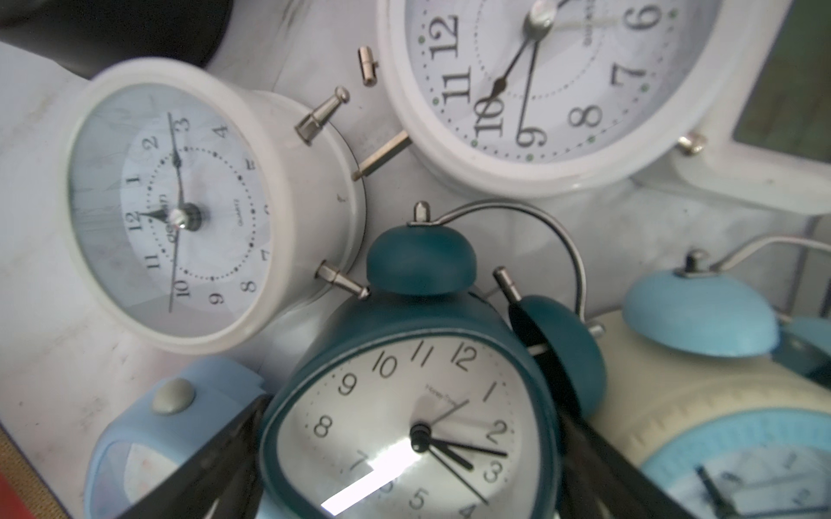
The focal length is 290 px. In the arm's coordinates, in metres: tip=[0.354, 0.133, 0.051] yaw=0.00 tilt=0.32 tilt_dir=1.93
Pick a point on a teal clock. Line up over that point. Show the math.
Teal clock: at (405, 427)
Where the gripper would land: (408, 414)
Gap right in the picture ≈ 0.001 m
Gap up in the picture ≈ 0.004 m
Picture right, in the arm's axes = (cos(yaw), sin(yaw)) = (cos(0.00), sin(0.00)) = (1.000, 0.000)
Picture up, in the arm's axes = (-sin(yaw), cos(yaw)) = (0.000, 1.000)
Move = gap right × picture right + gap up × picture up = 0.001 × (1.000, 0.000) + 0.004 × (0.000, 1.000) = (0.001, 0.004) m
New position = tip + move = (0.354, 0.133) + (0.001, 0.004) = (0.355, 0.137) m
Length of the move = √(0.001² + 0.004²) = 0.004 m
Lined up before moving (within 0.02 m)? 0.004 < 0.02, so yes
